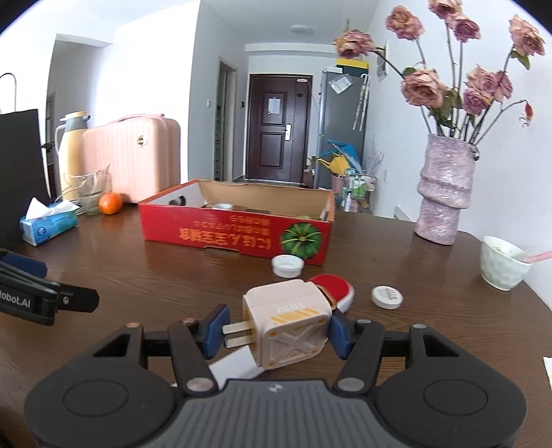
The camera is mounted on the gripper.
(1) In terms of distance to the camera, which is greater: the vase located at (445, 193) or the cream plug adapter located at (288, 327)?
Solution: The vase.
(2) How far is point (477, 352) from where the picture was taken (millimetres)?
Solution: 208 millimetres.
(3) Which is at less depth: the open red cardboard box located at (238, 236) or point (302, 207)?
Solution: The open red cardboard box located at (238, 236).
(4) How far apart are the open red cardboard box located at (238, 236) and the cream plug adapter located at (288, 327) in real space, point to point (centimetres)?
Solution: 28.1 centimetres.
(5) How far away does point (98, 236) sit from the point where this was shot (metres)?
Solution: 0.427 metres.
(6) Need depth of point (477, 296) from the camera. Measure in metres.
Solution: 0.310 metres.
